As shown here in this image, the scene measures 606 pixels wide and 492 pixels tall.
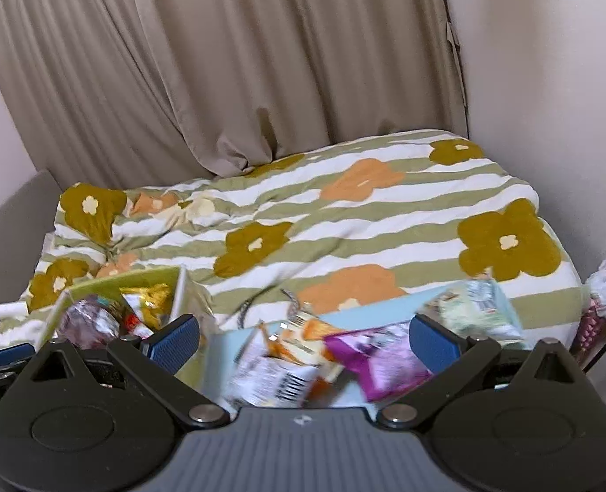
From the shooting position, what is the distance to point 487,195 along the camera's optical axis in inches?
32.39

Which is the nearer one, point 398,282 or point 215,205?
point 398,282

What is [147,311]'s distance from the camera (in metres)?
0.414

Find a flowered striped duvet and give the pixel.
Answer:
(341, 234)

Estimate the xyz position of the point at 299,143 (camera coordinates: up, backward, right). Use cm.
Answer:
(45.6, -141.6, -1.5)

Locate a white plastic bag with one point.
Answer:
(605, 286)

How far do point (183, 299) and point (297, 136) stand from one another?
1155 mm

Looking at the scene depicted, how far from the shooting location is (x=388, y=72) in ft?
4.043

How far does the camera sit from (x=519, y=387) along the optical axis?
56mm

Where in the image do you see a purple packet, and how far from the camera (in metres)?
(381,361), 0.294 metres

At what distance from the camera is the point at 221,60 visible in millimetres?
1148

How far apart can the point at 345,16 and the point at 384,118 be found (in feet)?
1.621

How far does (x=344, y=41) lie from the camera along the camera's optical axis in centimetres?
117.0

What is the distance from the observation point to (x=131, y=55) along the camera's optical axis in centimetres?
109.6

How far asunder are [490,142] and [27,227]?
2.096m

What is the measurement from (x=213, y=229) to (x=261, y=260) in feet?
0.990

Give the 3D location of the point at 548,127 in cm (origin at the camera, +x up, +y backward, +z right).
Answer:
(36.3, -75.4, 76.0)

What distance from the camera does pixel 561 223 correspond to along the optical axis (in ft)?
2.676

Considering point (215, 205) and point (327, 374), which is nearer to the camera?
point (327, 374)

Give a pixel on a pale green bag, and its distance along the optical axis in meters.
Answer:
[477, 313], 0.316 meters
